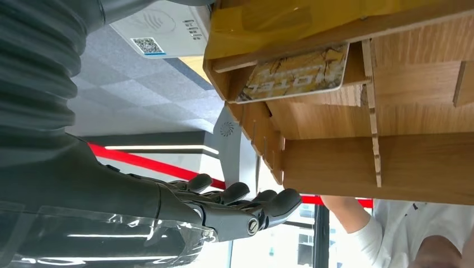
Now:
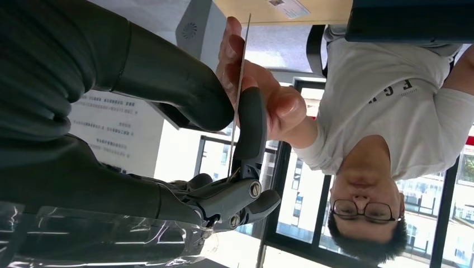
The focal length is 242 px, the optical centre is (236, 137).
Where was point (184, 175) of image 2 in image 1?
[216, 260]
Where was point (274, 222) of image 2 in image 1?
out of view
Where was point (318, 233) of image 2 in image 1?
out of view
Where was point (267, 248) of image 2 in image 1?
out of view
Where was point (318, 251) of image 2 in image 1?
out of view
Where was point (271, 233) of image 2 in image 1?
out of view
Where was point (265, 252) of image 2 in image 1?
out of view
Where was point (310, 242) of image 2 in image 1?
out of view
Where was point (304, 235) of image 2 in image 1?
out of view
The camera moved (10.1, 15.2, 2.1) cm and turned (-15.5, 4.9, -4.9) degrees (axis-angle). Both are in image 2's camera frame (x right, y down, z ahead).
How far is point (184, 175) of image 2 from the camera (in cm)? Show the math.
Match in image 1: (216, 260)
Lens distortion: small
Without the rotation = (216, 260) rotated by (15.5, -4.9, 4.9) degrees = (191, 184)
Shift in y = 184 − 175 = 9 px, too small to triangulate
Depth by eye ≈ 372.9 cm
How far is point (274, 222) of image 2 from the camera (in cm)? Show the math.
Match in image 1: out of view, so can't triangulate
Depth by eye ≈ 362.1 cm
